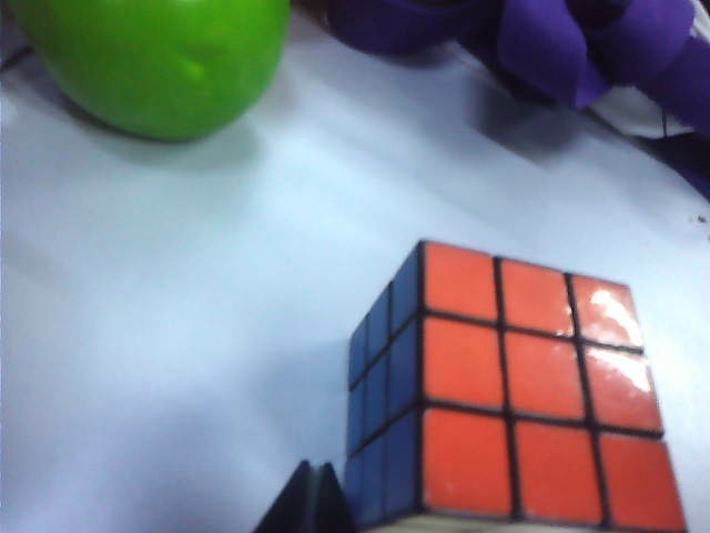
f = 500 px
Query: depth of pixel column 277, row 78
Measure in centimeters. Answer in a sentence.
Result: From the lens, pixel column 277, row 78 is about 21.2 centimetres away.
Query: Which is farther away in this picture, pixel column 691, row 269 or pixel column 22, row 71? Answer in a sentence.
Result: In terms of distance to the camera, between pixel column 691, row 269 and pixel column 22, row 71 the larger belongs to pixel column 691, row 269.
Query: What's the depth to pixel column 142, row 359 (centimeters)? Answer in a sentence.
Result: From where the picture was taken, pixel column 142, row 359 is about 14.1 centimetres away.
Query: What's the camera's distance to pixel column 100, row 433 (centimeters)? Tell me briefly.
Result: The depth of pixel column 100, row 433 is 12.9 centimetres.
